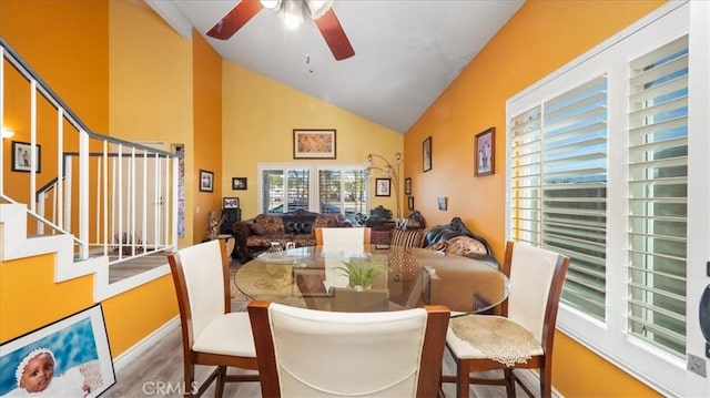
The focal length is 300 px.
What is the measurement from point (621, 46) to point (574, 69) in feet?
1.00

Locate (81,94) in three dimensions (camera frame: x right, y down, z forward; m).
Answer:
(-4.12, -1.57, 4.59)

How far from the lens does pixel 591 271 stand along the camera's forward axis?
1569mm

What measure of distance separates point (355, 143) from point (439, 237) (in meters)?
4.07

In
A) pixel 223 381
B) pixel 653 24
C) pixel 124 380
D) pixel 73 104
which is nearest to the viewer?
pixel 653 24

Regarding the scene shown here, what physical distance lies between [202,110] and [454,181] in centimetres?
452

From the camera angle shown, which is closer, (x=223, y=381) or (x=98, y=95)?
(x=223, y=381)

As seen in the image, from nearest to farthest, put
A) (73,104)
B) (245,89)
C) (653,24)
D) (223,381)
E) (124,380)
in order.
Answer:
1. (653,24)
2. (223,381)
3. (124,380)
4. (73,104)
5. (245,89)

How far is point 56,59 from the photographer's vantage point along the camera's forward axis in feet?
13.9

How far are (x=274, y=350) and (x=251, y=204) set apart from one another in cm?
615

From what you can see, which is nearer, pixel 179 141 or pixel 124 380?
pixel 124 380

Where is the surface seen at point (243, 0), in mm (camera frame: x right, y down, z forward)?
(-890, -1585, 2432)

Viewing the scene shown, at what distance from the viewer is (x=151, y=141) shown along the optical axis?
5.00m

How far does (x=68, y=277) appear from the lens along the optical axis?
5.65 feet

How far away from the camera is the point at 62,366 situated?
63.8 inches

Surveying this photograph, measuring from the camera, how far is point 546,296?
1446 millimetres

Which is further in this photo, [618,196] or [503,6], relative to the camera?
[503,6]

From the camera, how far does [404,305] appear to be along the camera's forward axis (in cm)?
150

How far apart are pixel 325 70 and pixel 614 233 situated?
434 cm

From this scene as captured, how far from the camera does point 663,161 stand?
1174mm

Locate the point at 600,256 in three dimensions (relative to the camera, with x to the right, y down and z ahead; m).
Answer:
(1.23, 0.29, 1.52)

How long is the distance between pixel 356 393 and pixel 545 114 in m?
1.96

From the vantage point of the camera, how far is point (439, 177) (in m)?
4.22
